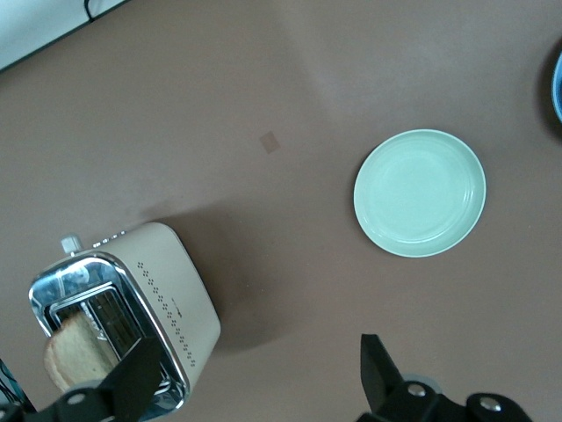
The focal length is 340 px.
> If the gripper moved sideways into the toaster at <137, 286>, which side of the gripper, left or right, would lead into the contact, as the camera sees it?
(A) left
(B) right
(A)
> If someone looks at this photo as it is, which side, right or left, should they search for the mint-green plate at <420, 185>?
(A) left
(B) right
(B)
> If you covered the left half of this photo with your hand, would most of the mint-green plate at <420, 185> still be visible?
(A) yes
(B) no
(A)
